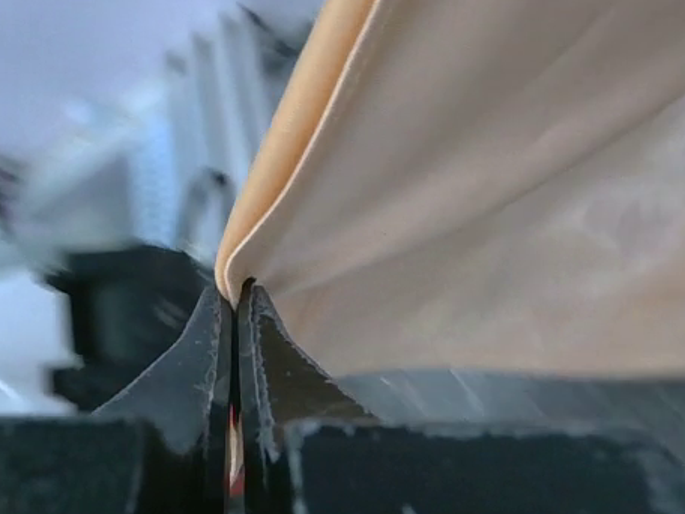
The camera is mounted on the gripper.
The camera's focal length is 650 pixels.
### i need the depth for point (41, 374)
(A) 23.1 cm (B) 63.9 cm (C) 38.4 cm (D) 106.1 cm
(A) 23.1 cm

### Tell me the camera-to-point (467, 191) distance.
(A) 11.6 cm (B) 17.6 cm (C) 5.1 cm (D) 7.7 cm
(B) 17.6 cm

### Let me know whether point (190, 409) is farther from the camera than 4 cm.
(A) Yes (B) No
(A) Yes

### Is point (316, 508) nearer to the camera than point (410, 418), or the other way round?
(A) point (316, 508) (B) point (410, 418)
(A) point (316, 508)

